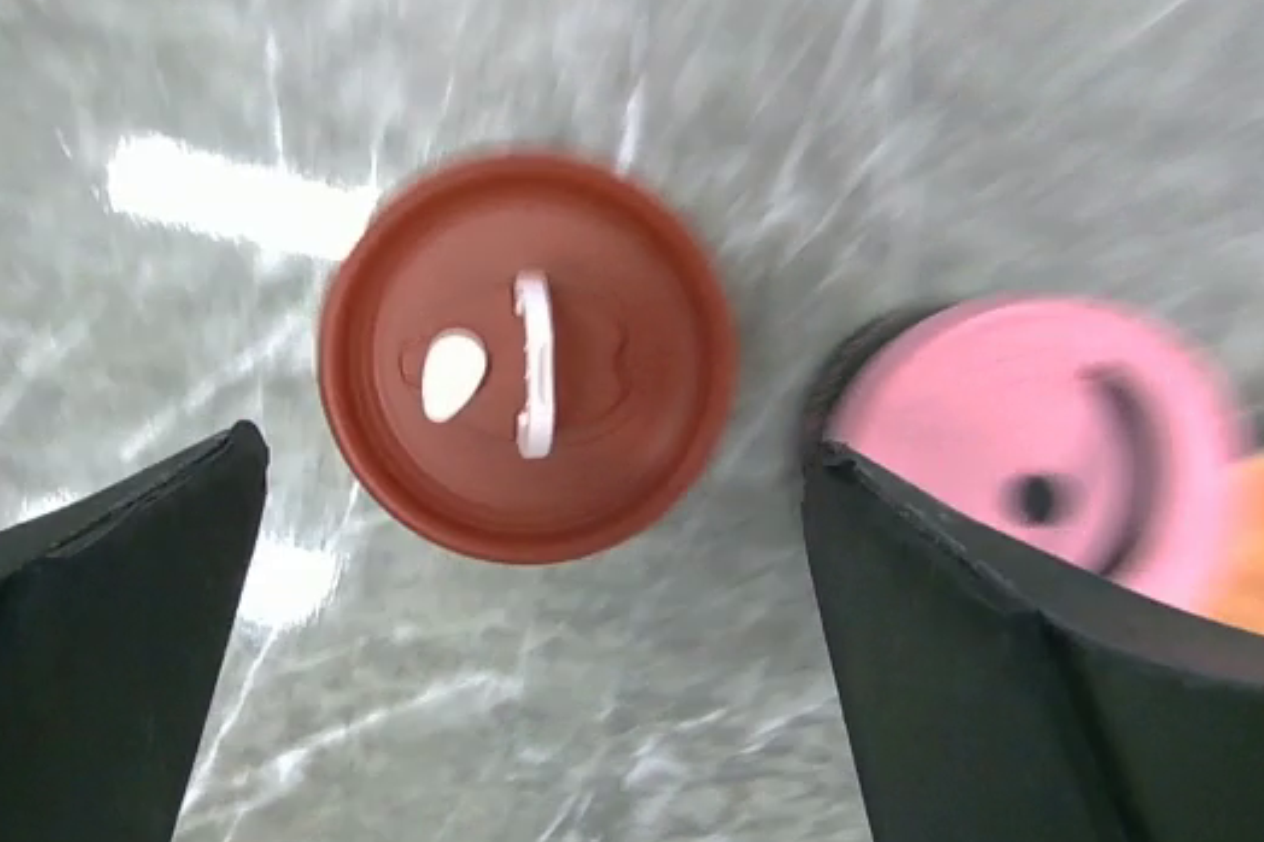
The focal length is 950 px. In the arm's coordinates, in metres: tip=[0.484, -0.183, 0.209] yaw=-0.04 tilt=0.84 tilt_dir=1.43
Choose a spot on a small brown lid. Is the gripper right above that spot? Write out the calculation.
Small brown lid: pixel (645, 363)
Going straight down, the gripper lands at: (505, 391)
Error right in the image ≈ 0.038 m
Error up in the image ≈ 0.008 m
Image right, in the arm's axes = (cos(yaw), sin(yaw)) = (cos(-0.04), sin(-0.04)) = (0.999, -0.040)
Image up, in the arm's axes = (-sin(yaw), cos(yaw)) = (0.040, 0.999)
Move = error right · image right + error up · image up = 0.038 · (0.999, -0.040) + 0.008 · (0.040, 0.999) = (0.038, 0.006) m
Target = tip + move = (0.484, -0.183) + (0.038, 0.006) = (0.522, -0.177) m
Length of the move = √(0.038² + 0.006²) = 0.038 m
Lined up (within 0.02 m)? 0.038 ≥ 0.02, so no
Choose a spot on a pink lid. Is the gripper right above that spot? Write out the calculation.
Pink lid: pixel (1062, 421)
Going straight down, the gripper lands at: (505, 391)
Error right in the image ≈ 0.170 m
Error up in the image ≈ -0.010 m
Image right, in the arm's axes = (cos(yaw), sin(yaw)) = (cos(-0.04), sin(-0.04)) = (0.999, -0.040)
Image up, in the arm's axes = (-sin(yaw), cos(yaw)) = (0.040, 0.999)
Move = error right · image right + error up · image up = 0.170 · (0.999, -0.040) + (-0.010) · (0.040, 0.999) = (0.169, -0.017) m
Target = tip + move = (0.484, -0.183) + (0.169, -0.017) = (0.653, -0.200) m
Length of the move = √(0.169² + (-0.017)²) = 0.170 m
Lined up (within 0.02 m)? 0.170 ≥ 0.02, so no
